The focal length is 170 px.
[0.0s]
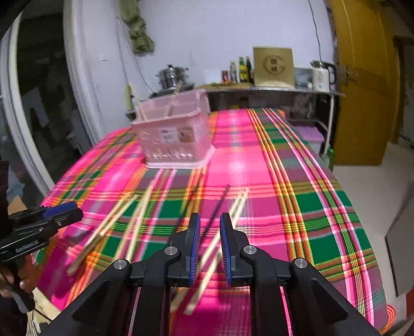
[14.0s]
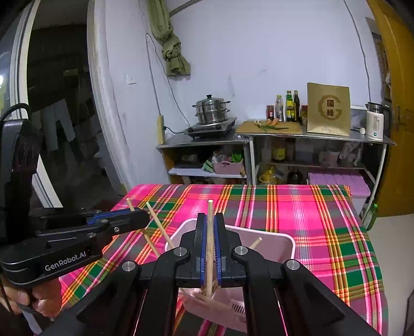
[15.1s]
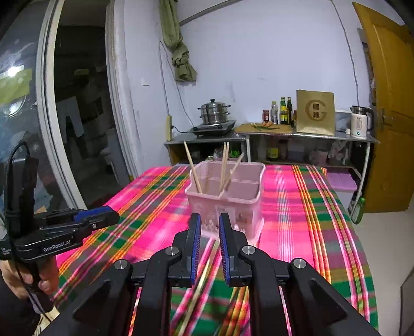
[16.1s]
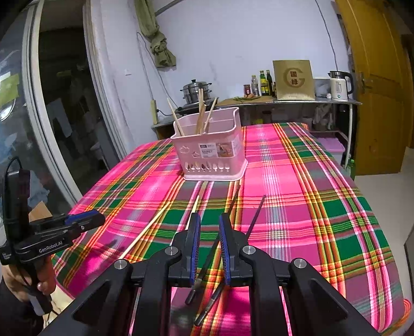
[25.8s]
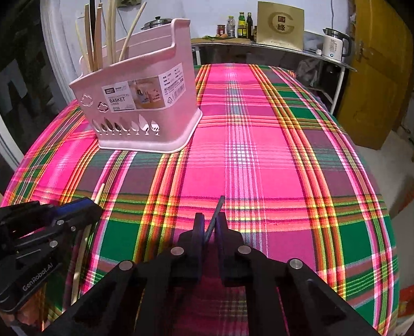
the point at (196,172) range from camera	15.7 centimeters
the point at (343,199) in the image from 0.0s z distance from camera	19.0 centimeters
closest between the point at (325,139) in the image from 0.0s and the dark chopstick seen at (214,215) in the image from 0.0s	the dark chopstick seen at (214,215) in the image from 0.0s
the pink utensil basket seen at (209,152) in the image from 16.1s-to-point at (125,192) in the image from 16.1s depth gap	7.7 centimeters
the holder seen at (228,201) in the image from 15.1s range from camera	27.5 centimeters
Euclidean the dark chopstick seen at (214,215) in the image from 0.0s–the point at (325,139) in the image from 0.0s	137.9 centimeters
